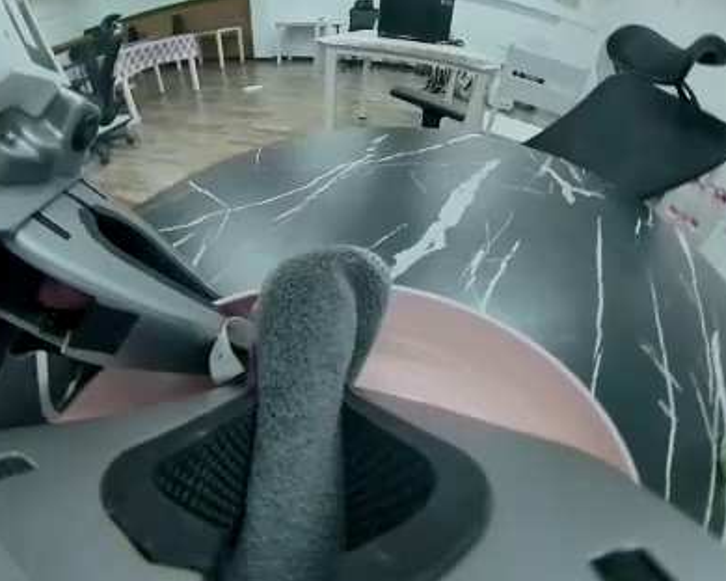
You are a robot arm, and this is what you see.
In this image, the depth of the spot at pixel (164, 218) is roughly 0.195 m.
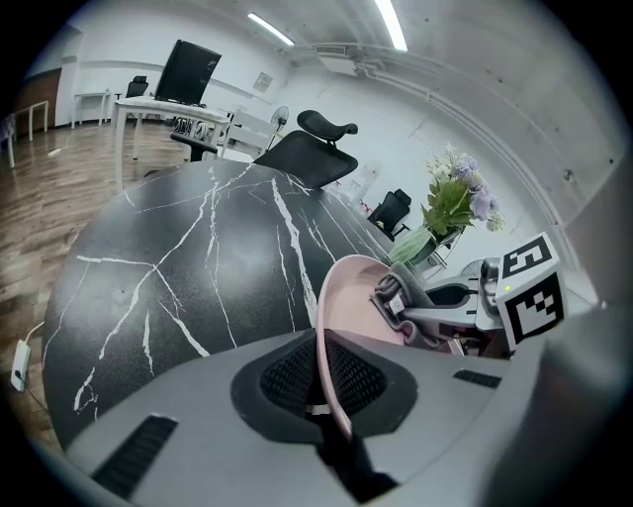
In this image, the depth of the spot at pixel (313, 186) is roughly 0.500 m.
